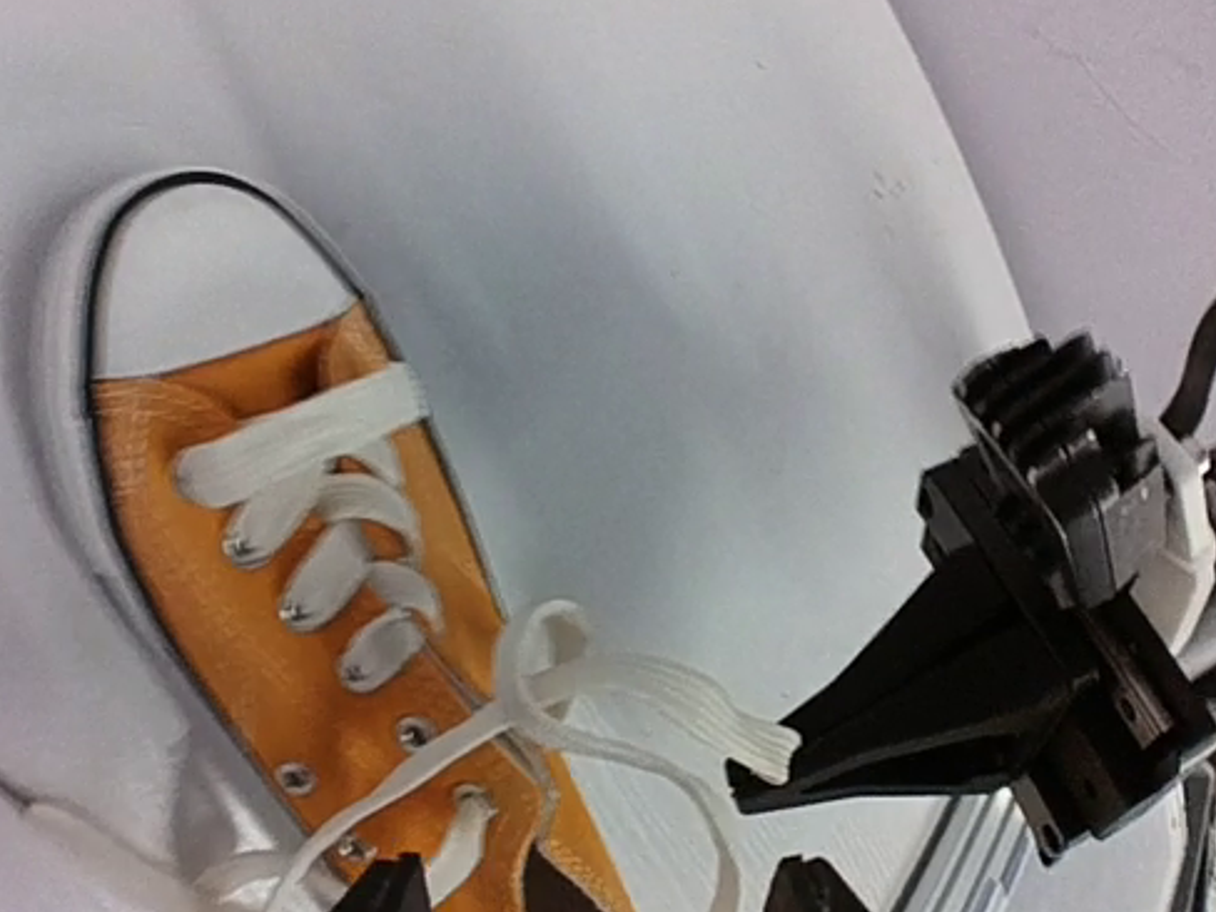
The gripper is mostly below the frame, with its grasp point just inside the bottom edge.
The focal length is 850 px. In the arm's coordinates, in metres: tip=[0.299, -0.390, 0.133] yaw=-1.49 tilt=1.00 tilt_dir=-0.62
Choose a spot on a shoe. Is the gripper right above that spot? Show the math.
Shoe: at (257, 497)
Where the gripper would land: (301, 799)
Offset right in the picture ≈ -0.017 m
Offset up in the picture ≈ 0.058 m
Picture right, in the arm's axes = (cos(yaw), sin(yaw)) = (cos(-1.49), sin(-1.49)) = (0.081, -0.997)
Picture up, in the arm's axes = (-sin(yaw), cos(yaw)) = (0.997, 0.081)
Move = offset right × picture right + offset up × picture up = -0.017 × (0.081, -0.997) + 0.058 × (0.997, 0.081) = (0.056, 0.022) m
Target = tip + move = (0.299, -0.390) + (0.056, 0.022) = (0.355, -0.368) m
Length of the move = √(0.056² + 0.022²) = 0.060 m
Lined up (within 0.02 m)? 0.060 ≥ 0.02, so no
